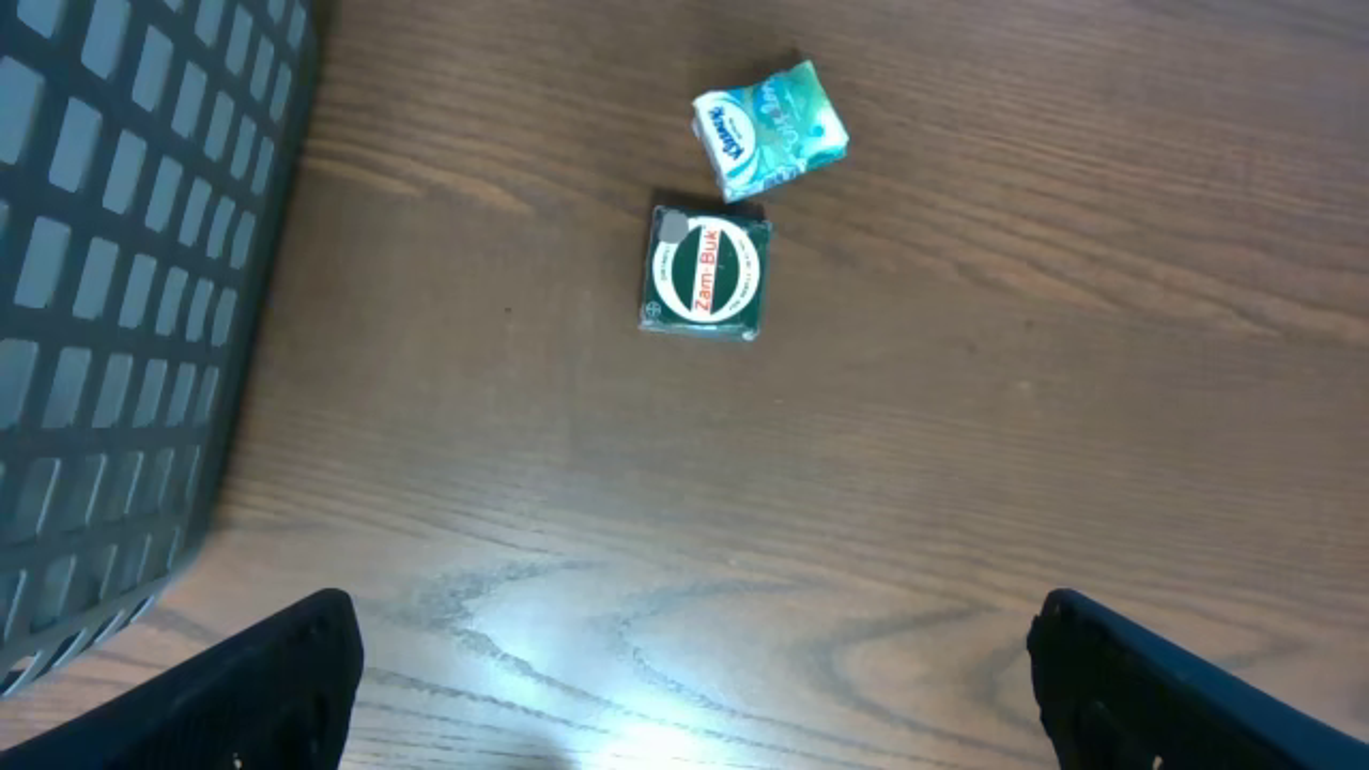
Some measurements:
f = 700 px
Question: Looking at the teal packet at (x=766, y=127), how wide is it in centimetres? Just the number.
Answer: 6.9

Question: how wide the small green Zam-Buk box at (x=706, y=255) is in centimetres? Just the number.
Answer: 6.2

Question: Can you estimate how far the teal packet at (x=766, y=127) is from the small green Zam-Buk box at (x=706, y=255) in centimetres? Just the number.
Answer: 7.3

